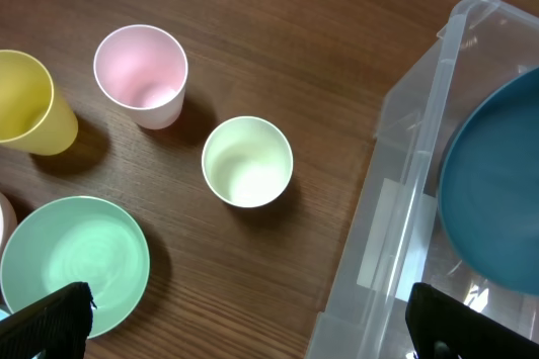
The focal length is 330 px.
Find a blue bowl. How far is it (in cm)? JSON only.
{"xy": [507, 190], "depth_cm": 31.2}
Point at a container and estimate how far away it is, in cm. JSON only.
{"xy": [495, 41], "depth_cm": 31.0}
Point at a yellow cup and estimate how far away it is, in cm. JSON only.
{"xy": [11, 111], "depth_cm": 31.1}
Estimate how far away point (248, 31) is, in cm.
38.8
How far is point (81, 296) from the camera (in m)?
0.090
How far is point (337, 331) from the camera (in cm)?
27.9
